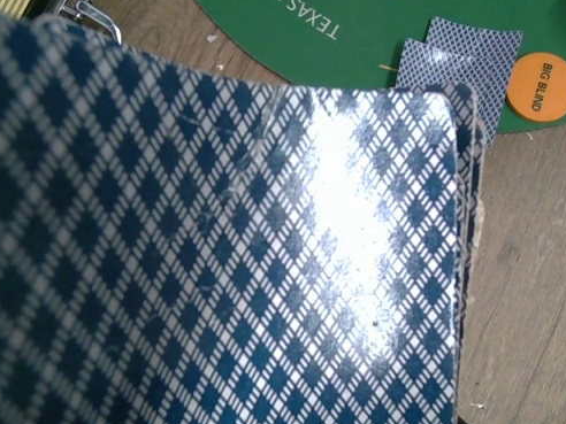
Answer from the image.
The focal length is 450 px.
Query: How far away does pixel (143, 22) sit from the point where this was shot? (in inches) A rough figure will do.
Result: 13
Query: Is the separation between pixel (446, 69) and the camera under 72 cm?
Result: Yes.
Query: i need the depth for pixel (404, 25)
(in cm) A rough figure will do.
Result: 32
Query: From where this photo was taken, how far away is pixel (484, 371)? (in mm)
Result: 279
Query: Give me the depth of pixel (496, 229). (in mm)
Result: 294
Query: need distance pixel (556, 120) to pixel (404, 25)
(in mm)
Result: 122
